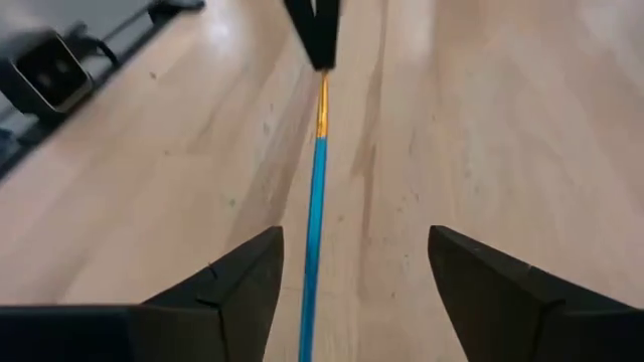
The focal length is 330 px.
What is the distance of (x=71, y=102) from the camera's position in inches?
9.52

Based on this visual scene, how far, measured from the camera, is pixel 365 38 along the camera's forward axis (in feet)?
1.010

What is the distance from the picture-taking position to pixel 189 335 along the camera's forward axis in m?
0.048

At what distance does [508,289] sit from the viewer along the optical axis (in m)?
0.067

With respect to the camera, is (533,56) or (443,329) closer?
(443,329)

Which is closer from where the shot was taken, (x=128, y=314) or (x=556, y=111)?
(x=128, y=314)

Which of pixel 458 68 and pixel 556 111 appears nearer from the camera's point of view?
pixel 556 111

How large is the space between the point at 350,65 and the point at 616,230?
21.1 centimetres

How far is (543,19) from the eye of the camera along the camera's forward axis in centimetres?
31.9

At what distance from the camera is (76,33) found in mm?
262

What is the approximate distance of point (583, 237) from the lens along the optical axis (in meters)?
0.163

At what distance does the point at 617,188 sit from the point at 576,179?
0.80 inches

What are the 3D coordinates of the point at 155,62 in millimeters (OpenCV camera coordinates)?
(-154, -111, 297)

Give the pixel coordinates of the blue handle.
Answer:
(314, 201)

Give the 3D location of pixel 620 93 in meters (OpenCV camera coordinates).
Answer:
(0.218, -0.066, 0.238)

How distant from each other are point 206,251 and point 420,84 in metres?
0.197

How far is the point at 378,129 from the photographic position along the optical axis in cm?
22.3

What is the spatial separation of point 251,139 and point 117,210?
0.298 feet
